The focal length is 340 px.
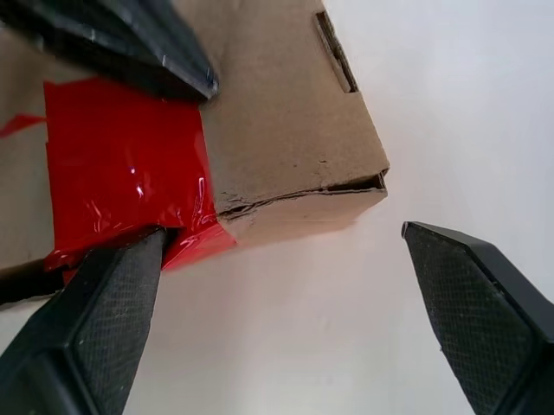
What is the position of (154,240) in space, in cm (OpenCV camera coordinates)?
(-3.0, 0.9, 8.8)

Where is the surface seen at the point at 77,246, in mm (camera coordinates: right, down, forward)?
(-54, 11, 96)

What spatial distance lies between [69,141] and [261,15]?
0.237 feet

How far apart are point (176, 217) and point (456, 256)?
0.239 ft

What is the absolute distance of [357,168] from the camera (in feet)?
0.308

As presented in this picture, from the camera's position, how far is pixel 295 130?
0.098 meters

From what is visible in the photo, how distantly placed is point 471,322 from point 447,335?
0.036ft

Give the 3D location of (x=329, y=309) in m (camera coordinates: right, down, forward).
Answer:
(0.022, 0.039, 0.131)

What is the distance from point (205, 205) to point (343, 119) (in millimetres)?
46

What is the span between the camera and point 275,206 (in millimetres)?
97

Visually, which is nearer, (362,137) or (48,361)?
(48,361)

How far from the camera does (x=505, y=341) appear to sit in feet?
0.200

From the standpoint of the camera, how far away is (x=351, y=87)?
101 millimetres

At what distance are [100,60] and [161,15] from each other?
2.0 cm

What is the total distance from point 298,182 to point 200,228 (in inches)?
1.21

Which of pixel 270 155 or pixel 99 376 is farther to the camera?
pixel 270 155

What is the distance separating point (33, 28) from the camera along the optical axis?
8.2cm

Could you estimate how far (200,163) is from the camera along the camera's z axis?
0.336 feet

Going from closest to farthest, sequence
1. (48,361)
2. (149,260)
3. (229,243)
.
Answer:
(48,361)
(149,260)
(229,243)

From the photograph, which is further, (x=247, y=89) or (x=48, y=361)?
(x=247, y=89)

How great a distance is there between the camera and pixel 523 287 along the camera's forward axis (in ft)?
0.207

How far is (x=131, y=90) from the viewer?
0.108 meters

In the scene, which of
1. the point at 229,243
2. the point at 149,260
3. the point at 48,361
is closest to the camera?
the point at 48,361
